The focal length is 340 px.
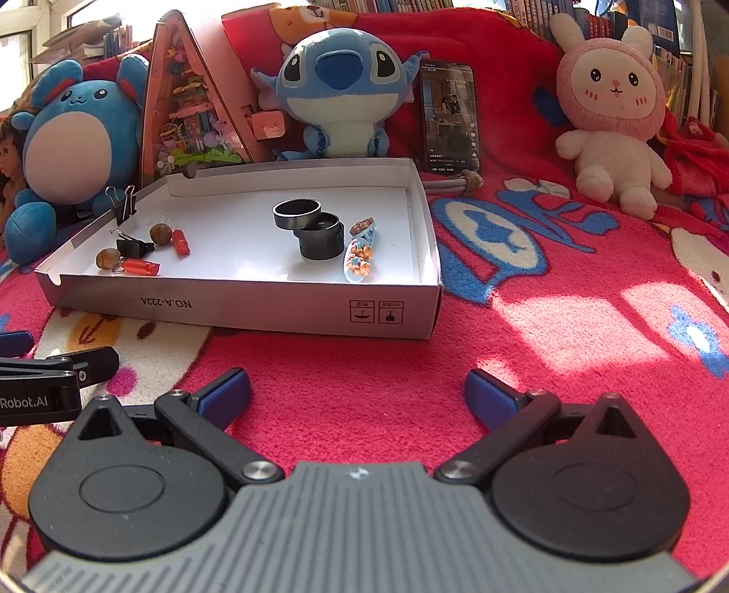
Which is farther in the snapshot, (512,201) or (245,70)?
(245,70)

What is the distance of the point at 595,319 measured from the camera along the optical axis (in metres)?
0.179

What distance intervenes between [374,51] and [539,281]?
0.923ft

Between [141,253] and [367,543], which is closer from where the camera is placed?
[367,543]

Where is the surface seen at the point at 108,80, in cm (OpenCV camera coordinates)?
(-35.7, -29.7, 30.8)

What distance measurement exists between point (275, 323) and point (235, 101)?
31.3cm

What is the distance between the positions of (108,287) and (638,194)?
52.7 cm

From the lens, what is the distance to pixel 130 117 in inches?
12.84

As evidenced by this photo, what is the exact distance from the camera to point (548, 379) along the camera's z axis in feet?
0.485

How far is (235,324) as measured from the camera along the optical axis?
0.180m

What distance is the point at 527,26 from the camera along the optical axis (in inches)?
13.74

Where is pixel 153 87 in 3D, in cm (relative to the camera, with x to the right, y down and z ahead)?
(-24.6, -24.1, 29.4)

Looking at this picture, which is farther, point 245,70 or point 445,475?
point 245,70

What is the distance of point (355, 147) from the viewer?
35.0 cm

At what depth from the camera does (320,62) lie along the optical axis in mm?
288

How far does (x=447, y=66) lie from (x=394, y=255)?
321 mm

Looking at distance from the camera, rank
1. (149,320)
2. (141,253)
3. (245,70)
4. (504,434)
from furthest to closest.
(245,70) → (141,253) → (149,320) → (504,434)

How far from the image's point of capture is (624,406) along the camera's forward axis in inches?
2.76

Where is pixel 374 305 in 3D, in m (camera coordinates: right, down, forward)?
(0.007, 0.007, 0.164)

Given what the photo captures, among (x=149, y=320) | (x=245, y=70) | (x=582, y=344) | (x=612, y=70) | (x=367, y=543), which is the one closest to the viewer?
(x=367, y=543)

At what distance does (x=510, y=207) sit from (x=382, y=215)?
0.134 metres

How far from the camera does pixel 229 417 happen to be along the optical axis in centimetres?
11.9
